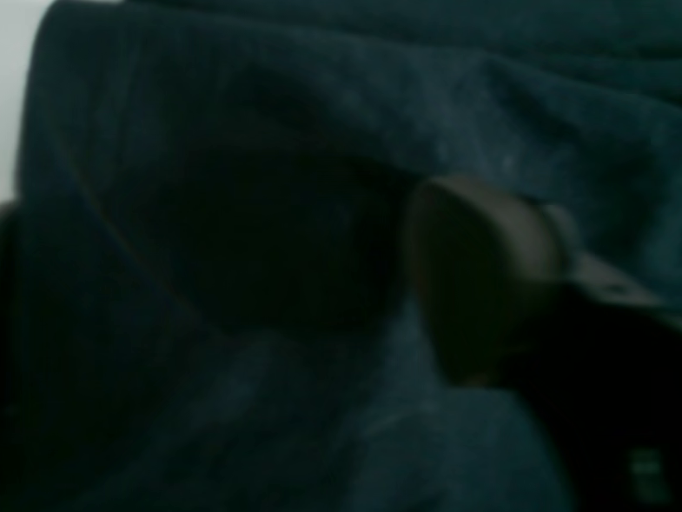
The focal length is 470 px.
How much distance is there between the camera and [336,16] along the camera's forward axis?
120mm

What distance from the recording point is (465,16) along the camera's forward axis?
13.4 centimetres

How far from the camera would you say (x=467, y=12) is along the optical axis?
0.13 m

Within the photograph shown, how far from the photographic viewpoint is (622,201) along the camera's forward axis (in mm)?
149

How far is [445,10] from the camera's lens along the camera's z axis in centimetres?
13.2

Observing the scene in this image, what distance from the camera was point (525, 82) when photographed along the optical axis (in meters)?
0.13

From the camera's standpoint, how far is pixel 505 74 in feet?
0.44

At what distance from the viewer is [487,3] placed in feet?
0.45

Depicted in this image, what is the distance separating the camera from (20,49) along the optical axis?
0.332ft
